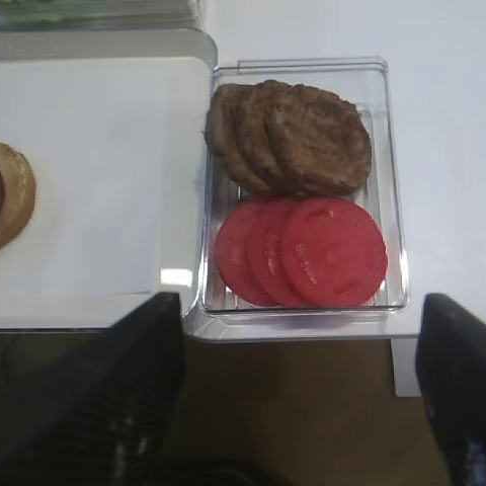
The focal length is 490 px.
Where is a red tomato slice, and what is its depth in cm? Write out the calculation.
Pixel: (333, 250)
Edges: (334, 198), (334, 305)
Span in the image = 305 - 198 = 107 px
Physical span ~ 7.9 cm
Distance from the camera = focal length * physical span / span in the image = 490 * 7.9 / 107 = 36.2 cm
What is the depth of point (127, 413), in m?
0.087
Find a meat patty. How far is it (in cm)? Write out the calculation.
Pixel: (319, 141)
Edges: (294, 86), (344, 195)
Span in the image = sqrt((344 - 294)**2 + (195 - 86)**2) = 120 px
Physical span ~ 8.7 cm
Distance from the camera = focal length * physical span / span in the image = 490 * 8.7 / 120 = 35.5 cm
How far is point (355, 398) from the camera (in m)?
1.090
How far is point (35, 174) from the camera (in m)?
0.396
